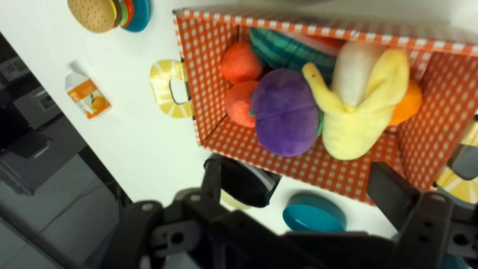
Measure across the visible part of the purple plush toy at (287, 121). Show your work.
Physical size ≈ 8.6 cm
Edges: (277, 69), (294, 156)
Size in the image = √((294 − 277)² + (156 − 69)²) = 89 px
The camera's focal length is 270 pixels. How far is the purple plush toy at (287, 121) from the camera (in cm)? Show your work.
Depth = focal length × physical size ÷ size in the image = 270 × 8.6 ÷ 89 = 26.1 cm
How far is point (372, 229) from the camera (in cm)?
47.2
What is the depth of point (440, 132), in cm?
23.8
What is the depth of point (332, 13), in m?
0.29
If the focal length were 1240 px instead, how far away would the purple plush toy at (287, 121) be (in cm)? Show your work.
Depth = focal length × physical size ÷ size in the image = 1240 × 8.6 ÷ 89 = 119.8 cm
